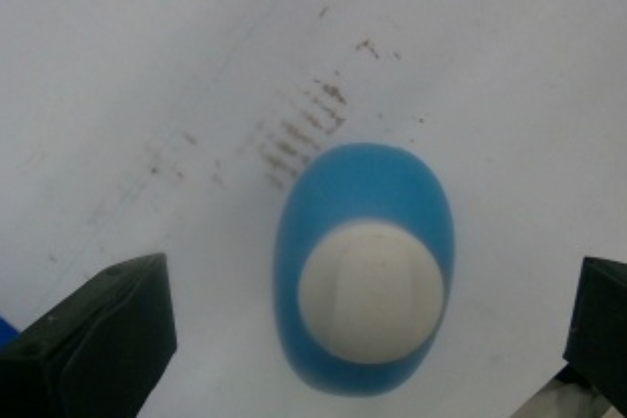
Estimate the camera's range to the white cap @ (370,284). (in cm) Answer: 9.1
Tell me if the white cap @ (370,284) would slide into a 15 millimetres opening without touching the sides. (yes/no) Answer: no
